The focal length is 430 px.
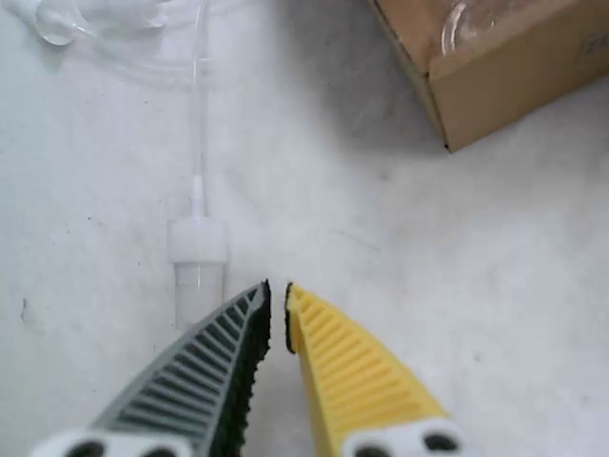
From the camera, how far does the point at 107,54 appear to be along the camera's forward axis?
0.246 meters

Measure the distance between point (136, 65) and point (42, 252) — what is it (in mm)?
117

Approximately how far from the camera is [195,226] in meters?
0.195

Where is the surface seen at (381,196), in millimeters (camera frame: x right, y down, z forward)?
(28, -13, 160)

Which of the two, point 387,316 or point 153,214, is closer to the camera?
point 387,316

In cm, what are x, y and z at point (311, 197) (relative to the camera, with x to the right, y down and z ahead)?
(0.3, -1.4, 17.2)

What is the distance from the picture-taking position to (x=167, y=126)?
0.215 metres

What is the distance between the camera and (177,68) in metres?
0.218

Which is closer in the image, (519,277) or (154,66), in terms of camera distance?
(519,277)

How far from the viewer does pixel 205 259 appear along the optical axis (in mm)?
190

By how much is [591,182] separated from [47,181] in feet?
0.878

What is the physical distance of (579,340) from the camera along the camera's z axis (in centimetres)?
12.5

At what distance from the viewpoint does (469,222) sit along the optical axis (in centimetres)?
14.4

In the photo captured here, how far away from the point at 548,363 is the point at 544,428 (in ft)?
0.062

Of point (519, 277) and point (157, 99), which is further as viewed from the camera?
point (157, 99)

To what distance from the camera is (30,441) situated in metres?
0.226

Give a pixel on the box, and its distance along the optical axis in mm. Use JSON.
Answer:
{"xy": [514, 86], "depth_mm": 120}

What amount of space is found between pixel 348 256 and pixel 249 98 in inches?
3.42
